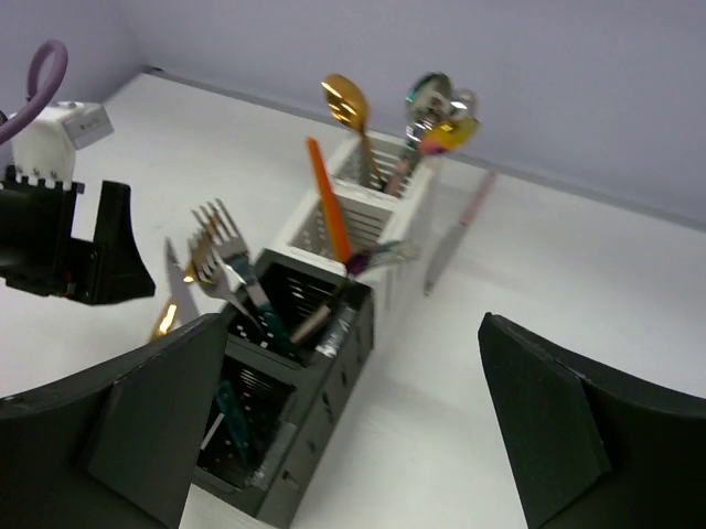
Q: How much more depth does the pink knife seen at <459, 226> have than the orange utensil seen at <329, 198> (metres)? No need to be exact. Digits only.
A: 0.14
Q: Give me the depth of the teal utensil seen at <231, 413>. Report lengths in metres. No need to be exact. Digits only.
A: 0.34
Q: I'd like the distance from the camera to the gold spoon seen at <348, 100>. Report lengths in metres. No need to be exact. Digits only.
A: 0.46
